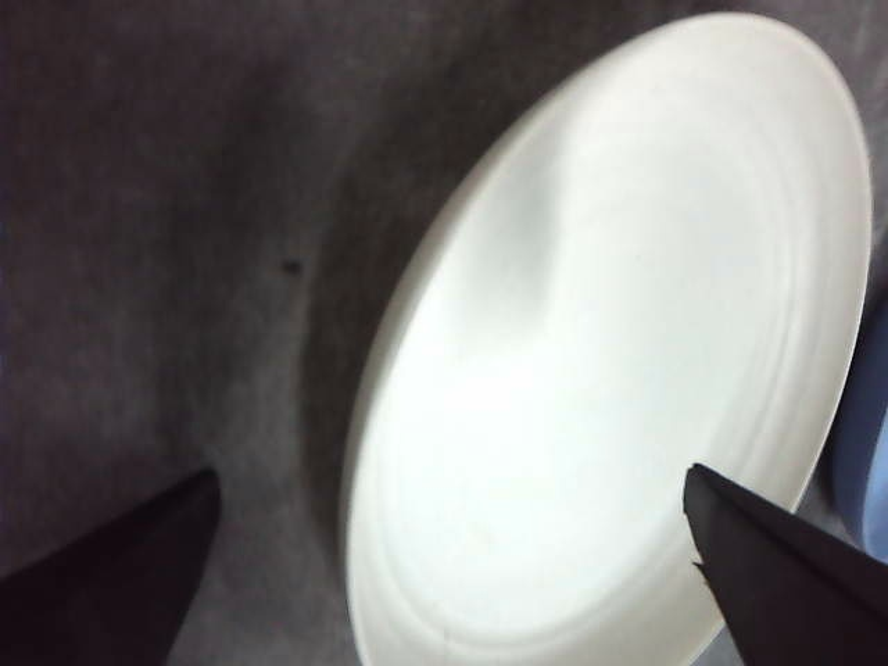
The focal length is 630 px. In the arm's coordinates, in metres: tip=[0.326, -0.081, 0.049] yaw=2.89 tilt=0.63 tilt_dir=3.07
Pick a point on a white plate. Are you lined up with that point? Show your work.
White plate: at (611, 361)
Where the gripper would land if lowered straight down: (398, 444)
Error right in the picture ≈ 0.074 m
Error up in the picture ≈ 0.005 m
Picture right, in the arm's axes = (cos(yaw), sin(yaw)) = (cos(2.89), sin(2.89)) = (-0.969, 0.249)
Picture up, in the arm's axes = (-sin(yaw), cos(yaw)) = (-0.249, -0.969)
Move = error right × picture right + error up × picture up = 0.074 × (-0.969, 0.249) + 0.005 × (-0.249, -0.969) = (-0.073, 0.014) m
New position = tip + move = (0.326, -0.081) + (-0.073, 0.014) = (0.253, -0.067) m
Distance to move = √((-0.073)² + 0.014²) = 0.074 m
Lined up (within 0.02 m)? 0.074 ≥ 0.02, so no
